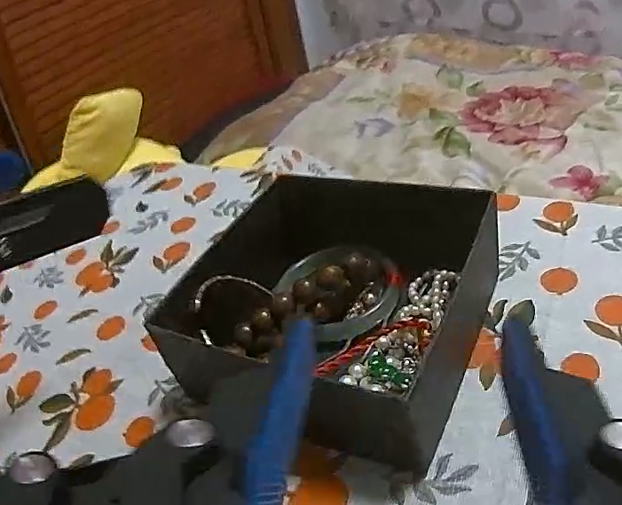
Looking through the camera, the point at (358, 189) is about 29.3 centimeters away.
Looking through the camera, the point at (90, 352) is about 32.1 centimeters away.
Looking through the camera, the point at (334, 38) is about 231.4 centimeters away.
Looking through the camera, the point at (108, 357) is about 31.4 centimeters away.
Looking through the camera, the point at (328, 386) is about 19.2 centimeters away.
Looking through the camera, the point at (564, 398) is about 8.4 centimeters away.
